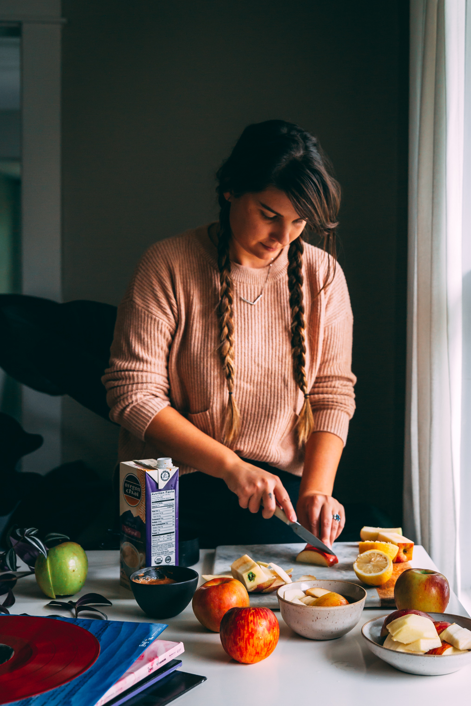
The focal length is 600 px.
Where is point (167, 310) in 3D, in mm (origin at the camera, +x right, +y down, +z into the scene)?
(-158, -98, 1379)

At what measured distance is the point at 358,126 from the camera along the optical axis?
2402 mm

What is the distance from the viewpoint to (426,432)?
1.61m

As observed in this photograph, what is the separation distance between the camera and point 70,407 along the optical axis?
2494 mm

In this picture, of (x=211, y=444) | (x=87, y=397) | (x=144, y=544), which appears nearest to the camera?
(x=144, y=544)

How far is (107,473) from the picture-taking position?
2.51 metres

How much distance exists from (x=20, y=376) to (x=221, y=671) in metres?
1.68

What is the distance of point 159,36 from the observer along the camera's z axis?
7.91 feet

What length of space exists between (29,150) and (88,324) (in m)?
0.79

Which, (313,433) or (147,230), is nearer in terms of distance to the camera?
(313,433)

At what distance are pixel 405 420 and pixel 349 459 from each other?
679 mm

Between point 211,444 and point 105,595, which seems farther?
point 211,444

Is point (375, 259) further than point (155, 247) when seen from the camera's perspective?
Yes

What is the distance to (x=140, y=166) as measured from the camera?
2.45 m

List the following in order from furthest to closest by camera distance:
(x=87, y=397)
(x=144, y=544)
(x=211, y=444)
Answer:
(x=87, y=397) → (x=211, y=444) → (x=144, y=544)

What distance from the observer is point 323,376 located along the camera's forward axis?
59.2 inches

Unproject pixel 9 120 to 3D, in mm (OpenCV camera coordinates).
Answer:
(-1776, -1825, 4684)

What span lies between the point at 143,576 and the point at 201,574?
19 cm

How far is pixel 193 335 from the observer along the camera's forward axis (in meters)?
1.40

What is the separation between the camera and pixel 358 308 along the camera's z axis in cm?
243

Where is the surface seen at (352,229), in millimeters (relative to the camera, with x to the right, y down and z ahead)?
(473, -500, 2414)

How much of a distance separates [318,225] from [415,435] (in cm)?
79

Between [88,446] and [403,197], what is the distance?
5.28 ft
